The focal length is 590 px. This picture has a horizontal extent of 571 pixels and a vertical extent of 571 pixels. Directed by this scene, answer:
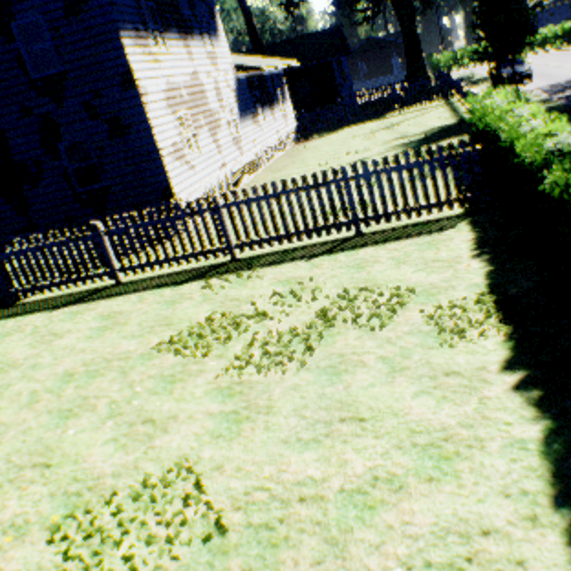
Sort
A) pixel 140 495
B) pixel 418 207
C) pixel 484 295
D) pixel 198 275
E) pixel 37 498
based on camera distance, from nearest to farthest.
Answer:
pixel 140 495 → pixel 37 498 → pixel 484 295 → pixel 418 207 → pixel 198 275

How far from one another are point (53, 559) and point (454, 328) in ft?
17.4

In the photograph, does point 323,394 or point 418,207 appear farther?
point 418,207

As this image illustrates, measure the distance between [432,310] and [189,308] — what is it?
5.24 metres

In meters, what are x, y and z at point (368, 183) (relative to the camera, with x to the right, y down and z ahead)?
(1.93, -2.33, 13.17)

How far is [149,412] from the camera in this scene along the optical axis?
27.1 feet

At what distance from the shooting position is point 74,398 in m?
9.45

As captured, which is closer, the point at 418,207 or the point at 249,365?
the point at 249,365

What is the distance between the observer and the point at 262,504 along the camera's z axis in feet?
19.0

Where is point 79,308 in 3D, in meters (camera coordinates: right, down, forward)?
(-4.68, 0.50, 14.14)

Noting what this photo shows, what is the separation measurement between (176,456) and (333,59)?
132 ft

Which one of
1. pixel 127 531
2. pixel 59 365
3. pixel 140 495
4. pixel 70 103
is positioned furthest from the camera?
pixel 70 103

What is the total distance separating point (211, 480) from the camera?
6410mm

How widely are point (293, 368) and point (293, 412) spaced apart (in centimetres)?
113

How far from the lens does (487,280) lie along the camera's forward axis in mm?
9081

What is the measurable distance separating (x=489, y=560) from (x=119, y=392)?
6244mm

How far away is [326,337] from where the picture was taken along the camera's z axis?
348 inches

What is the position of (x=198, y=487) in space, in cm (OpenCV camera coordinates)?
(-88, 209, 632)

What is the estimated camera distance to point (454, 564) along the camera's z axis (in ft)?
14.6

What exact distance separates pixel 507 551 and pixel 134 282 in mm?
12049

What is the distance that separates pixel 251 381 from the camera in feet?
27.0

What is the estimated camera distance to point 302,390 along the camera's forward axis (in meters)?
7.59
